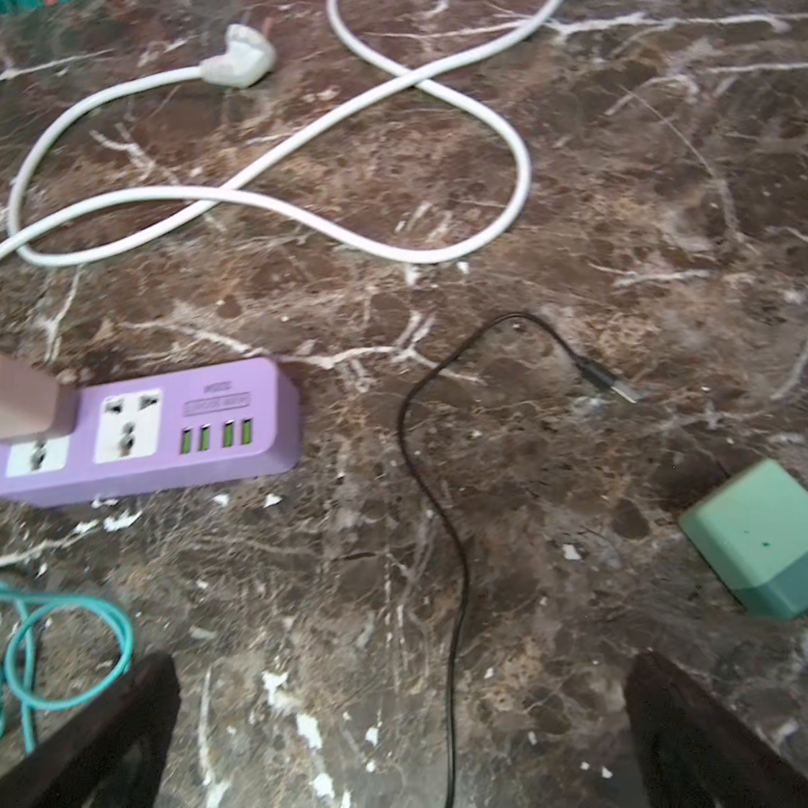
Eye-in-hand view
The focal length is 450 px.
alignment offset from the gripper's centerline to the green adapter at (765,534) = Right: 141 mm, down: 28 mm.
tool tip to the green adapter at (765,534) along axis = 76 mm.
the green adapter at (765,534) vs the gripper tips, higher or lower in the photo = Higher.
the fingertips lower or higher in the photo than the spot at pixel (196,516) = Lower.
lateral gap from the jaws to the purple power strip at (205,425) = Left: 97 mm.
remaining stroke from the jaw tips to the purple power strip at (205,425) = 135 mm.
